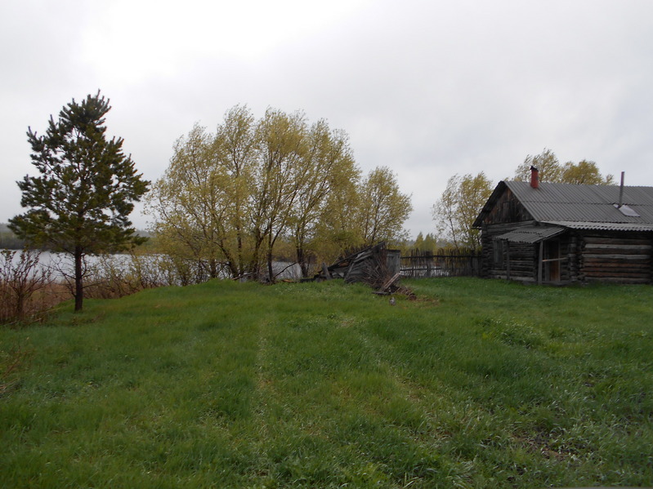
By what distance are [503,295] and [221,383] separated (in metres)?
13.9

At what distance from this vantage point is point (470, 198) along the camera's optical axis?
34.6 metres

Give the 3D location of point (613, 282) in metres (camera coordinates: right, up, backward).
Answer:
(14.85, -1.95, -19.64)

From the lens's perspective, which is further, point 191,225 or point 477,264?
point 477,264

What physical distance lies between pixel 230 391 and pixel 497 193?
988 inches

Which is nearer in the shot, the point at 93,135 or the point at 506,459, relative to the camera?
the point at 506,459

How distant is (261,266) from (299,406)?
18403 mm

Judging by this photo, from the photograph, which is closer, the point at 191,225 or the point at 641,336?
the point at 641,336

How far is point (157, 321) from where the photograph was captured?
8.80 m

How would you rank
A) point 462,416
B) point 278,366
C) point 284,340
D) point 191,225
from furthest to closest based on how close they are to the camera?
point 191,225 > point 284,340 > point 278,366 > point 462,416

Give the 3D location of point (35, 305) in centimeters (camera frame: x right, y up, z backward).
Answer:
(-813, -171, -1060)

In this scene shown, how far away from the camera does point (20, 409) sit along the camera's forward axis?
13.0 ft

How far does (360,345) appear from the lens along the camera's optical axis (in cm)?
660

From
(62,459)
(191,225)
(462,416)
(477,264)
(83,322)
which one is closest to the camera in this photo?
(62,459)

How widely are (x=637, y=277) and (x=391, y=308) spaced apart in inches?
686

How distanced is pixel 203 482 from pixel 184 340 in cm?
449

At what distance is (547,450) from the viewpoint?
3828mm

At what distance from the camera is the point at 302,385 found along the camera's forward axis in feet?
16.4

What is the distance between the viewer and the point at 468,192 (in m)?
34.6

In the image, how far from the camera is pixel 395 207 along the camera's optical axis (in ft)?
105

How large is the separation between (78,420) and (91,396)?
734 mm

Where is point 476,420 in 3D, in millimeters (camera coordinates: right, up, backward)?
(1643, -1931, -4168)

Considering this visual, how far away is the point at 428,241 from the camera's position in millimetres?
52500
